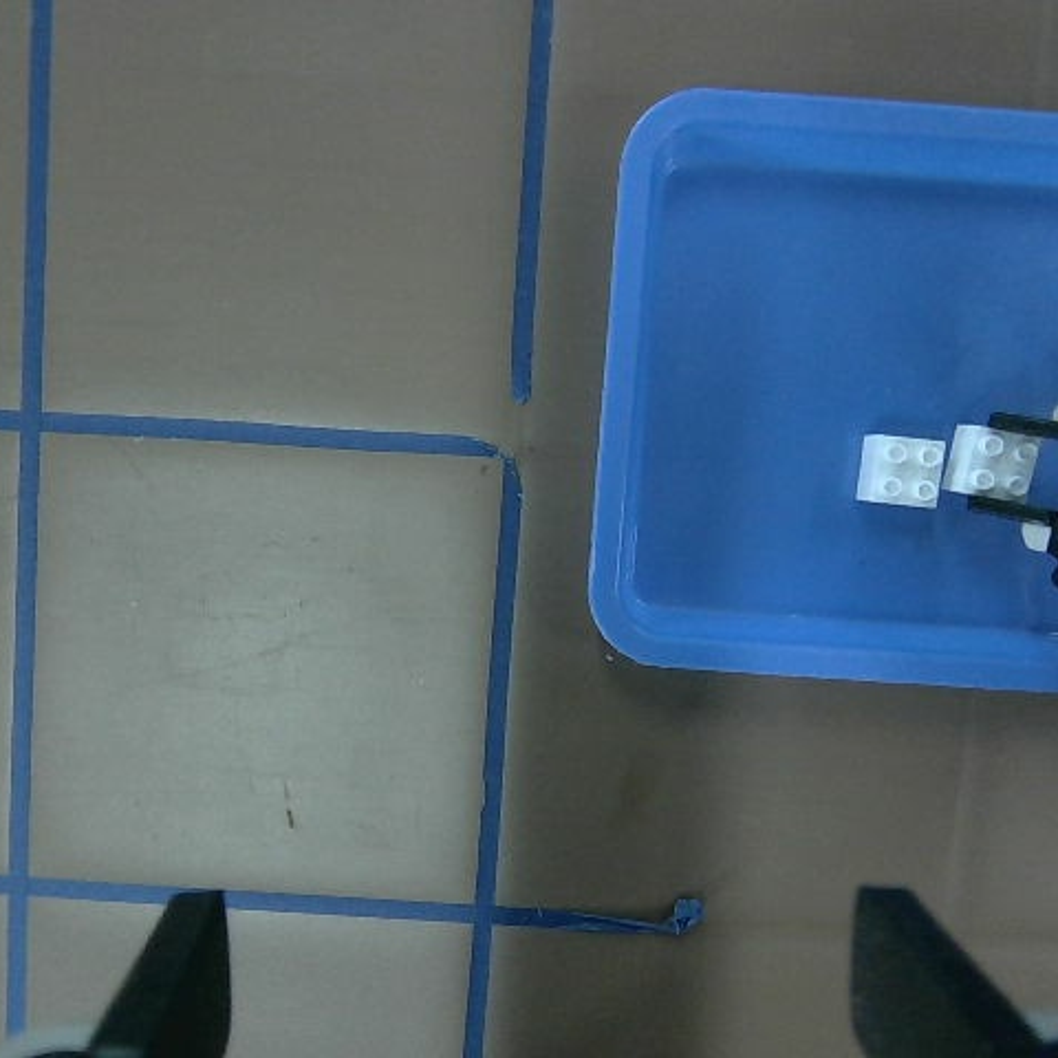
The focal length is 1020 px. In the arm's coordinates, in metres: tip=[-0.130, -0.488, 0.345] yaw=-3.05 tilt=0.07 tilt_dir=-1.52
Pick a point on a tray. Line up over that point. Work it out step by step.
Tray: pixel (840, 270)
Going straight down, the gripper lands at: (496, 617)
Error right in the picture ~ 0.171 m
Error up in the picture ~ 0.167 m
Picture right, in the arm's axes = (cos(yaw), sin(yaw)) = (cos(-3.05), sin(-3.05)) = (-0.996, -0.091)
Picture up, in the arm's axes = (-sin(yaw), cos(yaw)) = (0.091, -0.996)
Move = error right * picture right + error up * picture up = 0.171 * (-0.996, -0.091) + 0.167 * (0.091, -0.996) = (-0.155, -0.182) m
Goal = tip + move = (-0.130, -0.488) + (-0.155, -0.182) = (-0.285, -0.670) m
Length of the move = sqrt((-0.155)**2 + (-0.182)**2) = 0.239 m
Lined up before moving (within 0.02 m)? 0.239 >= 0.02, so no
